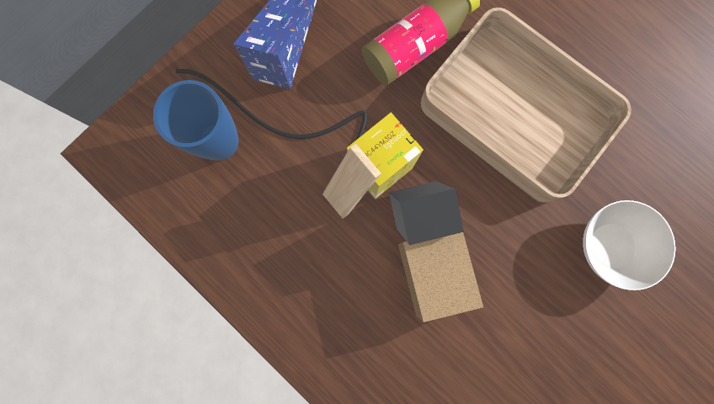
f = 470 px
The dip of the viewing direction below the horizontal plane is 82 deg.
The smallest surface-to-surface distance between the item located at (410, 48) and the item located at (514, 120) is 0.013 m.
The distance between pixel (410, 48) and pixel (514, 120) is 0.163 m.
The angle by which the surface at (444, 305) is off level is 0 deg.
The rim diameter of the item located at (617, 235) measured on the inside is 0.099 m.
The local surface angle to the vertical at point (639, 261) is 44 deg.
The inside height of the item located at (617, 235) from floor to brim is 0.038 m.
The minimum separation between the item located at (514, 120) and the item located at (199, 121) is 0.229 m.
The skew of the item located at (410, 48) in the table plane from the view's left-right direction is 37 deg.
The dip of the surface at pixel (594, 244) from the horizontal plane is 3 deg.
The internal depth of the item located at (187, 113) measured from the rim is 0.107 m.
